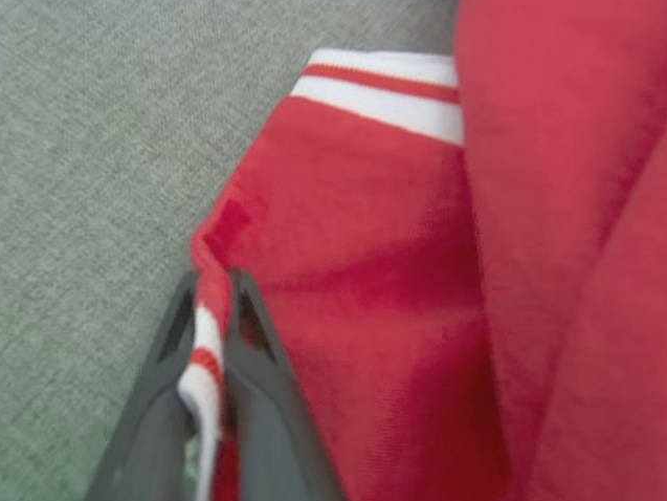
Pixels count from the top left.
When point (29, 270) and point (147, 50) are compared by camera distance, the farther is point (147, 50).
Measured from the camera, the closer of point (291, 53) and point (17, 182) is point (17, 182).
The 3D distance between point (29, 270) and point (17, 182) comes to 2 centimetres.
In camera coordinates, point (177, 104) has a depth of 11 centimetres.
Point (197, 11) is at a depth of 12 centimetres.
